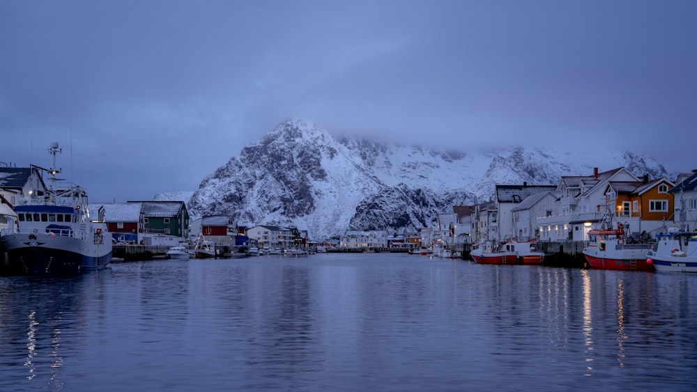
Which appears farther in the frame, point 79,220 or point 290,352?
point 79,220

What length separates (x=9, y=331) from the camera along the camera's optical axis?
933 inches

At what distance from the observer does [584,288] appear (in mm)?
44875

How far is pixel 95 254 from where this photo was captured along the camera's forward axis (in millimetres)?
68062

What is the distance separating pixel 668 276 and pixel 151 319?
44.4 meters

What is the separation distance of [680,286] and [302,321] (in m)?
28.9

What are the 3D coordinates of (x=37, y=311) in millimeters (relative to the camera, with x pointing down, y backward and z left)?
(4707, -29734, 12661)

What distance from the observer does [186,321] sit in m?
27.1

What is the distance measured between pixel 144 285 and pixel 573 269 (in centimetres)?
4570

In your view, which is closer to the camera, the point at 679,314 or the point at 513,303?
the point at 679,314

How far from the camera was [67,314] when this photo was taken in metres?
29.1

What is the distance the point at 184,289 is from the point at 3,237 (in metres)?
22.1

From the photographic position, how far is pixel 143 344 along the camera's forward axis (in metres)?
21.2

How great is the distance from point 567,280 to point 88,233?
41.6 m

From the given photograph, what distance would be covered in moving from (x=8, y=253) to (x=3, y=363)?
150ft

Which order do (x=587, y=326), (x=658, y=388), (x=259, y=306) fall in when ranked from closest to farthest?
1. (x=658, y=388)
2. (x=587, y=326)
3. (x=259, y=306)

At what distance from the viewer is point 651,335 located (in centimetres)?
2303

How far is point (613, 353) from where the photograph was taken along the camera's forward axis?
1953 centimetres

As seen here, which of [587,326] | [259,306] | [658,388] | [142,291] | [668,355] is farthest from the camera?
[142,291]

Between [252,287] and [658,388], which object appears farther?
[252,287]

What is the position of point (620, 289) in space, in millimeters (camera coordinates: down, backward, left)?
(5587, -43719, -16281)

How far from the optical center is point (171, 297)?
38.0 meters

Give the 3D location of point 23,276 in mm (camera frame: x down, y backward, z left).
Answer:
(6183, -56375, 25080)
